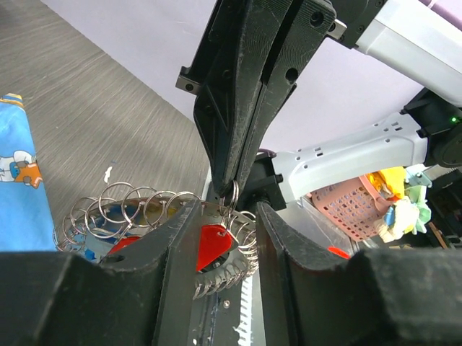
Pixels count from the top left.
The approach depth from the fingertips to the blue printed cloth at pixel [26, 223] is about 58 mm.
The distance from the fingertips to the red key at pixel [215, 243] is 25 mm.
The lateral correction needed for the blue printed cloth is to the left.
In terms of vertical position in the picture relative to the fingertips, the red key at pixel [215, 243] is further down.
